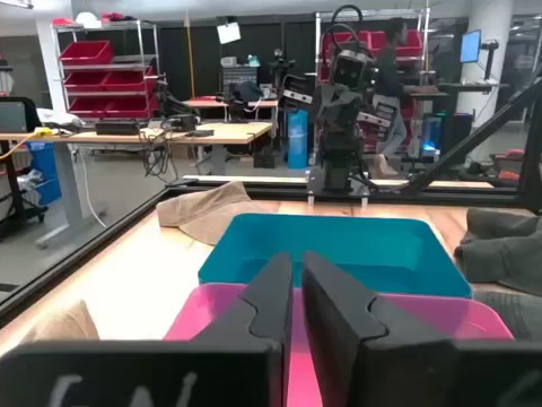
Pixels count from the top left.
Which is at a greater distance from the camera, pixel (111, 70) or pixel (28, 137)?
Pixel (111, 70).
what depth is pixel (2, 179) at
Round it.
Approximately 2.8 meters.
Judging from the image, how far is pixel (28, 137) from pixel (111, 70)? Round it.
Approximately 3.1 meters.
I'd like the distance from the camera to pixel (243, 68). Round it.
Approximately 4.5 meters.
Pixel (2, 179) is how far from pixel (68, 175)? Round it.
Approximately 0.5 meters.
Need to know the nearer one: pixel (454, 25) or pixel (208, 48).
Pixel (454, 25).
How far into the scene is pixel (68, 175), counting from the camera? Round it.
Approximately 2.9 meters.
